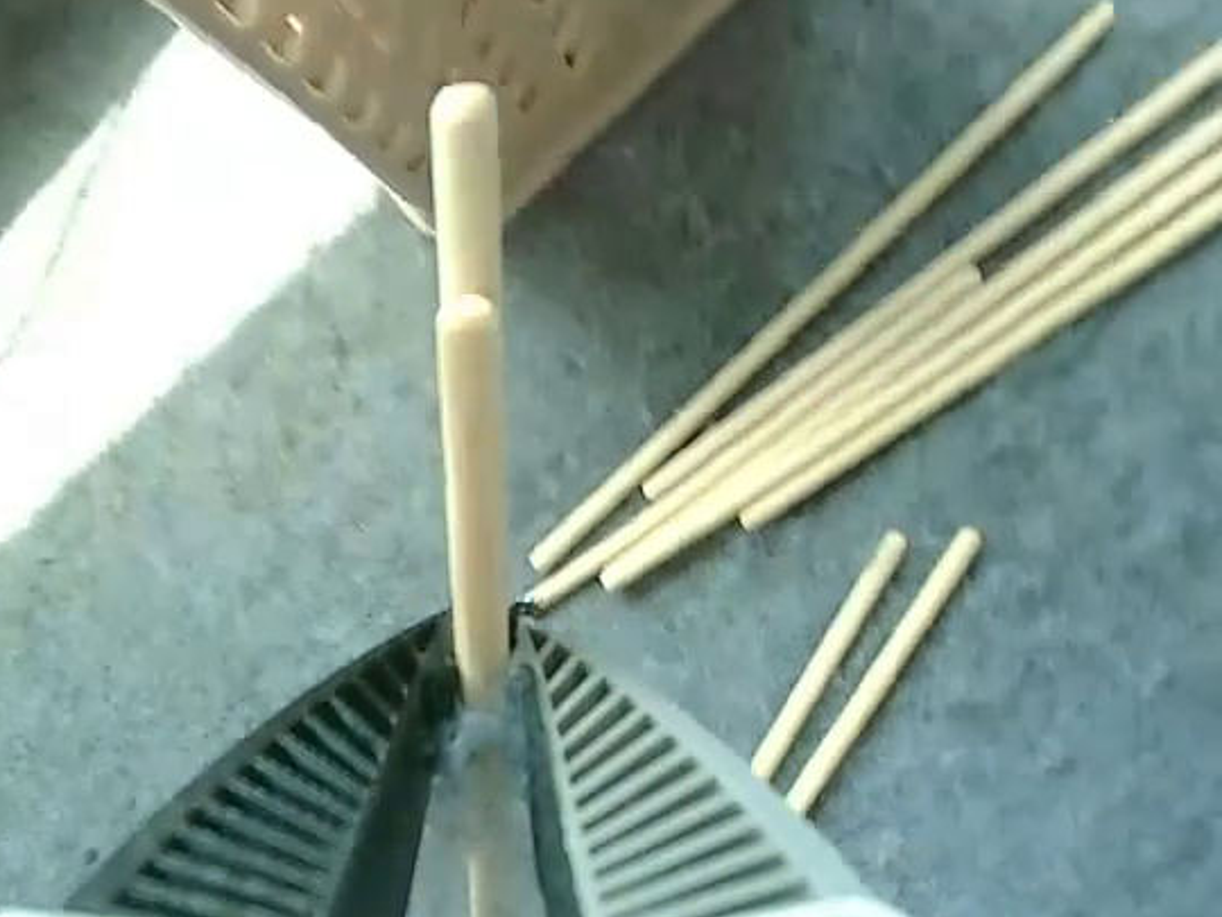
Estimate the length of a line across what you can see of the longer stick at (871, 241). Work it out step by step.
Physical span ~ 19.8 cm
Edge pixels: (534, 566), (1113, 9)
Apparent span = sqrt((1113 - 534)**2 + (566 - 9)**2) = 803 px
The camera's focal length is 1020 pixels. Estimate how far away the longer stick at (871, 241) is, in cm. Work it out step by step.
Depth = focal length * physical span / apparent span = 1020 * 19.8 / 803 = 25.2 cm
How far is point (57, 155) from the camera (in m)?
0.343
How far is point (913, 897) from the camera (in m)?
0.248
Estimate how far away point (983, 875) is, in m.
0.244
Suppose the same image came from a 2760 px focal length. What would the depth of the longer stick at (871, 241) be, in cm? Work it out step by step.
Depth = focal length * physical span / apparent span = 2760 * 19.8 / 803 = 68.1 cm
